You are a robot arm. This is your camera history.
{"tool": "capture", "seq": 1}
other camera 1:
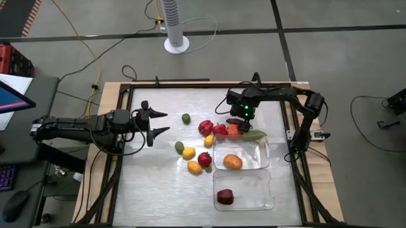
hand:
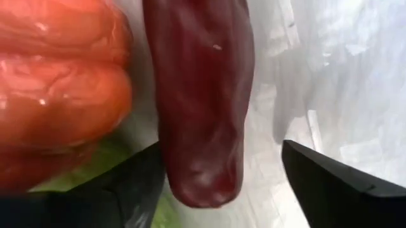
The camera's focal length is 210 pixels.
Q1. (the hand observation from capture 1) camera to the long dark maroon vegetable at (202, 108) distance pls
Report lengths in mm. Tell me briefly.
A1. About 81 millimeters from the camera.

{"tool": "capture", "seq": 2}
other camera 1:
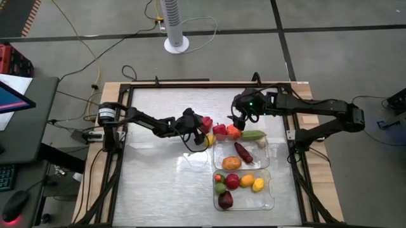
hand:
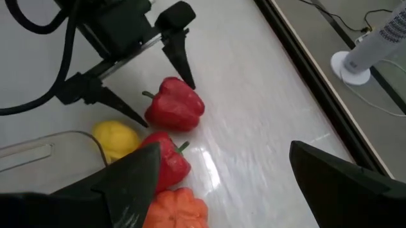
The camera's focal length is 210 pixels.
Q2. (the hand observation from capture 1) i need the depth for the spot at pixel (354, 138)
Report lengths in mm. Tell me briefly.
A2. 115 millimeters.

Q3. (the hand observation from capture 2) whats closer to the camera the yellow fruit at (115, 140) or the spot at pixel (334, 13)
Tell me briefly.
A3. Looks like the yellow fruit at (115, 140).

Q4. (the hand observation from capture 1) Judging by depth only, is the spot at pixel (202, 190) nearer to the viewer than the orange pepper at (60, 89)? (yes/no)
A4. no

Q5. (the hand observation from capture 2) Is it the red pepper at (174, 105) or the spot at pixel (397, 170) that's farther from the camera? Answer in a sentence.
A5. The spot at pixel (397, 170) is more distant.

